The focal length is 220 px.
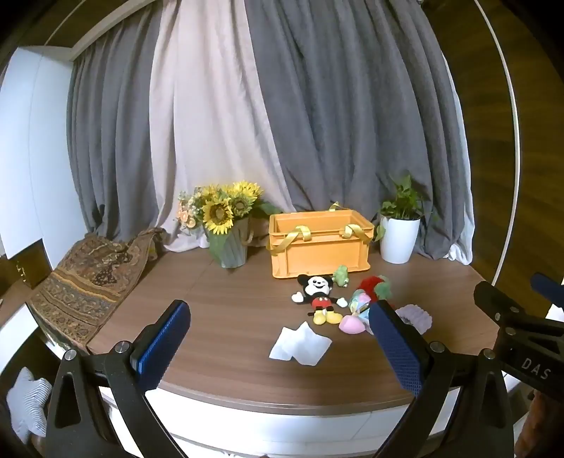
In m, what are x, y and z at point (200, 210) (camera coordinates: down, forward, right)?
(-0.079, 0.556, -0.213)

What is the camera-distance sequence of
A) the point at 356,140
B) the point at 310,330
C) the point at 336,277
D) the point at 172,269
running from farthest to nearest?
the point at 172,269 → the point at 356,140 → the point at 336,277 → the point at 310,330

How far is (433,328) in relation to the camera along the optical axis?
0.36 m

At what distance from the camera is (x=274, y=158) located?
0.75 m

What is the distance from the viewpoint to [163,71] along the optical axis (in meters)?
0.56

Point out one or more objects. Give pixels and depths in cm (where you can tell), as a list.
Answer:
- white cloth [300,345]: 37.6 cm
- small green plush [341,275]: 54.1 cm
- Mickey Mouse plush [319,298]: 46.1 cm
- white potted plant [398,229]: 57.7 cm
- orange crate [319,252]: 58.4 cm
- patterned cloth [88,285]

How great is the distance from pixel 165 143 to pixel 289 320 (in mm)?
740

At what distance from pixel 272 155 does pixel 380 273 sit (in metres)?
0.54

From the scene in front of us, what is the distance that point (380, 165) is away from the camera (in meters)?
0.70

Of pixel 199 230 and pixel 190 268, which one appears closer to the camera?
pixel 190 268

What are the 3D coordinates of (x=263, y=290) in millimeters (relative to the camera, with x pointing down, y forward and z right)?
(137, 569, -42)

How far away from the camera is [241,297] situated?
544mm

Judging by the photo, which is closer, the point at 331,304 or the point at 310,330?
the point at 310,330

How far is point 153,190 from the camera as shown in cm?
79.1

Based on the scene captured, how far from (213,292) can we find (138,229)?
0.56 m

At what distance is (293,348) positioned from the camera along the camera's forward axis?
0.37 meters

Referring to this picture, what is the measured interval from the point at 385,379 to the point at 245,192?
60.2 centimetres

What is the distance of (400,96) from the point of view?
0.49m
